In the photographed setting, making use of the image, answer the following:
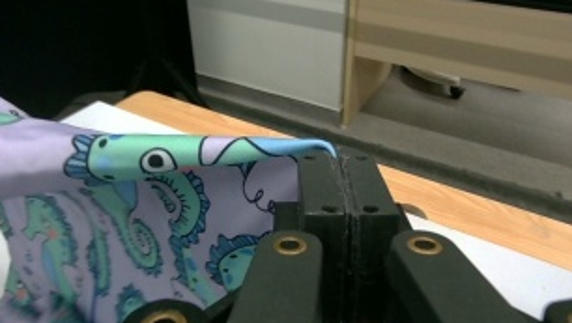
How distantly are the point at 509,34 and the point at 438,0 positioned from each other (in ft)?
0.784

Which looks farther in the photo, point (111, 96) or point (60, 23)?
point (111, 96)

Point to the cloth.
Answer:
(133, 191)

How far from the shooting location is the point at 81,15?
51.85 inches

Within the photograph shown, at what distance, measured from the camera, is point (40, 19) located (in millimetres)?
1214

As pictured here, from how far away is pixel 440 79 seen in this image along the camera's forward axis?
1832 millimetres

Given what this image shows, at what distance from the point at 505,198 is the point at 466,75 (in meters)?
0.429

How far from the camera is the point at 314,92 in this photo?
166.7 cm

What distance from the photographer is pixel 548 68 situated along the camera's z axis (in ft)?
3.930

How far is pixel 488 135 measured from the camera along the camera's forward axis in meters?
1.591

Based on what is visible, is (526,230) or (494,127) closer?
(526,230)

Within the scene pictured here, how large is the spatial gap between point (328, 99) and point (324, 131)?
0.430ft

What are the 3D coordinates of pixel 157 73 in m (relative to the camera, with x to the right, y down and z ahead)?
(-0.520, -0.358, 1.654)

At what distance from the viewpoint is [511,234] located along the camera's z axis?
1.530 ft

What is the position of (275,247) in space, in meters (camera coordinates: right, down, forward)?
(-0.002, 0.015, 0.071)

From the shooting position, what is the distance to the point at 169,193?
0.155 metres

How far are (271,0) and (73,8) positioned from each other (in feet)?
2.216

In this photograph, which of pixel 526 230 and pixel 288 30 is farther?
pixel 288 30
